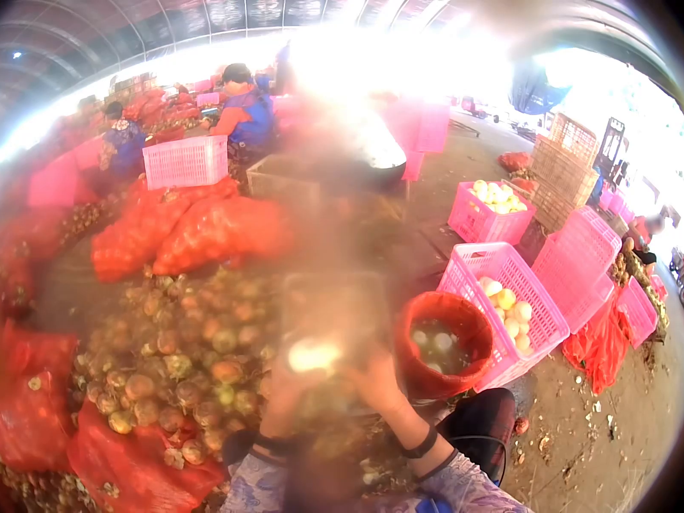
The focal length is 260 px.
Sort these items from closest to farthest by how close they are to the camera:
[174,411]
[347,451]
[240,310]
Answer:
[174,411]
[347,451]
[240,310]

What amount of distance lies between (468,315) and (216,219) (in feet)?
3.764

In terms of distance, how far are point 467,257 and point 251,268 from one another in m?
1.004

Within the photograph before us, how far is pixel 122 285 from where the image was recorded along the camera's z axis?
3.574ft

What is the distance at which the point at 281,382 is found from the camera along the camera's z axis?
0.375 metres

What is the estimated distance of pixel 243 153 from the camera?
69.72 inches

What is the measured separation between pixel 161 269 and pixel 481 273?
5.087ft

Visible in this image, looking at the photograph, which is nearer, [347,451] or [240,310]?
[347,451]

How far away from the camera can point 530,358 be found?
60.7 cm

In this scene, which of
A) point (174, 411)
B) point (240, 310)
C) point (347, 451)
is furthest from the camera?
point (240, 310)

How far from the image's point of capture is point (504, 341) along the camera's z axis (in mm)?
671

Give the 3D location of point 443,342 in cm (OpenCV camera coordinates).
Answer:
(35.3, 29.0, 82.1)

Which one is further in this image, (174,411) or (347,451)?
(347,451)

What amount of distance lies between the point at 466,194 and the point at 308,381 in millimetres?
1361

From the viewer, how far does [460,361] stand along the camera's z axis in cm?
76.8

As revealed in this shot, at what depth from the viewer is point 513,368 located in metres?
0.659

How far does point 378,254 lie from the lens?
155.5 cm

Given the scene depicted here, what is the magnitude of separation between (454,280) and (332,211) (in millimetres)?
775

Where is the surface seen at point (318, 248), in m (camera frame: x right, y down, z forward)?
(-0.123, -0.044, 1.389)

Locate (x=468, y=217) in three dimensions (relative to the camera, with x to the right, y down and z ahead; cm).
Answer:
(71.7, -21.8, 135.4)

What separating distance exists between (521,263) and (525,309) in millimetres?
194

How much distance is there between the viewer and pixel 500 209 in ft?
3.939
